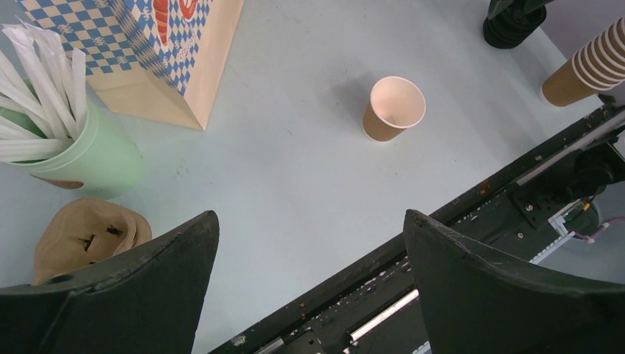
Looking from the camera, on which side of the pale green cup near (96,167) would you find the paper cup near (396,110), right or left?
right

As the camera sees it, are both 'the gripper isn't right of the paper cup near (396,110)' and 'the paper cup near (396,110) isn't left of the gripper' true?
yes

